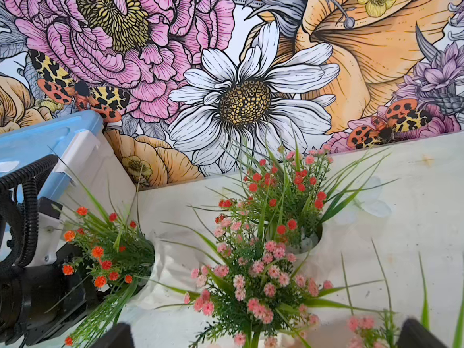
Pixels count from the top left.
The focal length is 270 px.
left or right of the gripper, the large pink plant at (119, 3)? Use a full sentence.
To reach the large pink plant at (119, 3), the hand has to go left.
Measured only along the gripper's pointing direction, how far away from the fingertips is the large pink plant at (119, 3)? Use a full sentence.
Along the gripper's pointing direction, the large pink plant at (119, 3) lies ahead of the fingertips by 374 millimetres.
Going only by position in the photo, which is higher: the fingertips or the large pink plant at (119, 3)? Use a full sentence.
In the photo, the large pink plant at (119, 3) appears higher than the fingertips.
